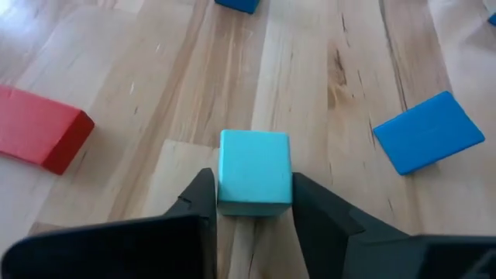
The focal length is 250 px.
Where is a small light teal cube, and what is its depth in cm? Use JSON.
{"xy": [256, 194], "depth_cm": 9.5}
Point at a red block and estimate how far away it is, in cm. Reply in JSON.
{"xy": [45, 127], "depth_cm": 11.2}
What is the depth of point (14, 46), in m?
0.147
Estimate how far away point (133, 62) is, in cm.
15.1
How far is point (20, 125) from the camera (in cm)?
11.1
